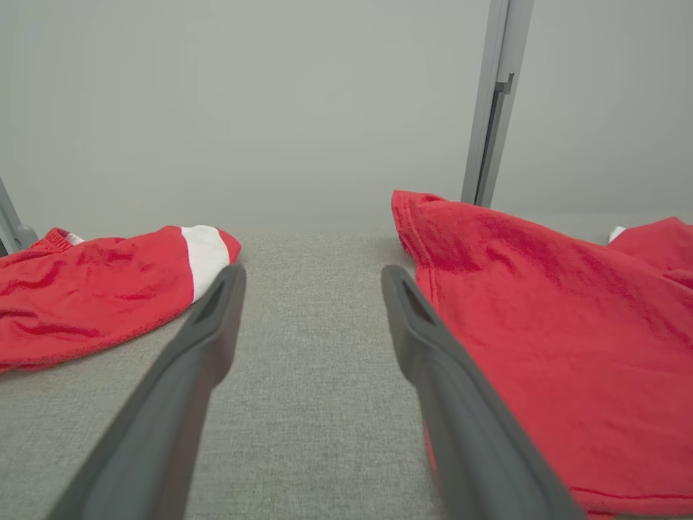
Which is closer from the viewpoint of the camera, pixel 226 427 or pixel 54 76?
pixel 226 427

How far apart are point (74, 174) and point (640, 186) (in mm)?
1161

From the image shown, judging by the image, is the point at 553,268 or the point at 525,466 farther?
the point at 553,268

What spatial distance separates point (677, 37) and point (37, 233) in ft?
4.345

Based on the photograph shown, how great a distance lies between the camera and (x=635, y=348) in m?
0.229

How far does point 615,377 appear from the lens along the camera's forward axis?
8.41 inches

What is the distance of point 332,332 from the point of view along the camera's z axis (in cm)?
26.7

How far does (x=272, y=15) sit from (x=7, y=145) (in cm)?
59.6

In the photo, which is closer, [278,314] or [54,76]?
[278,314]

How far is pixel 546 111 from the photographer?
2.170 feet

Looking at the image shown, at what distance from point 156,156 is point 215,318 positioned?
2.373 ft

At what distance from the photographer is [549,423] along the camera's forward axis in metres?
0.192

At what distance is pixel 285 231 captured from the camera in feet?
1.399

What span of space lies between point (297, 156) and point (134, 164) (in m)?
0.330

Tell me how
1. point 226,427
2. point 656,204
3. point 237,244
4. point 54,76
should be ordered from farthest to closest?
point 656,204
point 54,76
point 237,244
point 226,427

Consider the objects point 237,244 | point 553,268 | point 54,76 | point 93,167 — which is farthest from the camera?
point 93,167

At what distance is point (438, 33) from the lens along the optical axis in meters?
0.590

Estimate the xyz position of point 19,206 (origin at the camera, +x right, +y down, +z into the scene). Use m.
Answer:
(-0.721, -0.117, 0.724)

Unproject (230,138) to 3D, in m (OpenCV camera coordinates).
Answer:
(-0.221, -0.232, 0.665)

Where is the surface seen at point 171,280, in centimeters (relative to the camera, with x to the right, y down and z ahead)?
(-14.8, 1.7, 29.4)

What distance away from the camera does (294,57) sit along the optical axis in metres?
0.600

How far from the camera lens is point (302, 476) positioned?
0.603 ft

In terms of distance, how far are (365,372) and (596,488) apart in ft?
0.417
